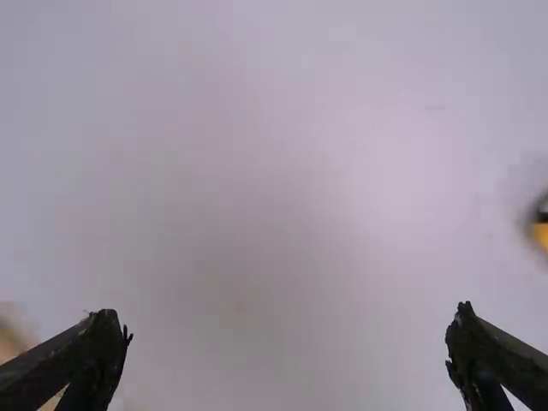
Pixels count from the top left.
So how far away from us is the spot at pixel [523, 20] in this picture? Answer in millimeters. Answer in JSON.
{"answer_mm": 196}

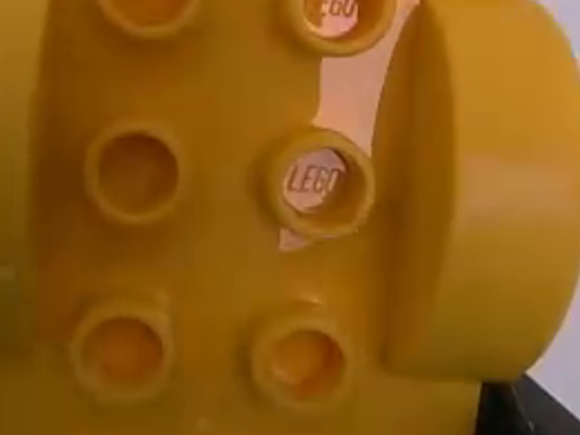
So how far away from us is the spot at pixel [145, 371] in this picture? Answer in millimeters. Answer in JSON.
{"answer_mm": 77}

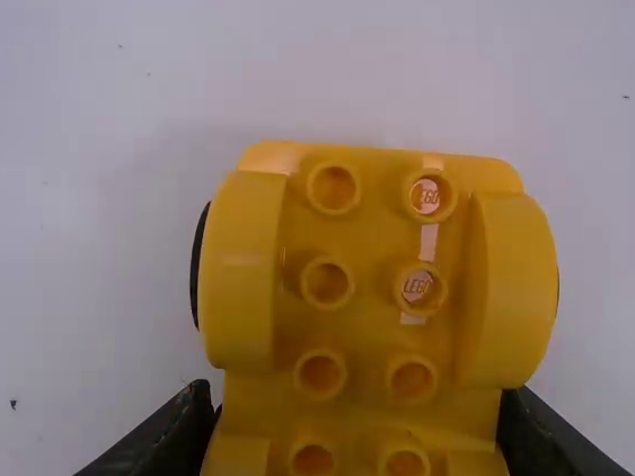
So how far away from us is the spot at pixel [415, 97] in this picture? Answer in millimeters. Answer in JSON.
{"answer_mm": 105}

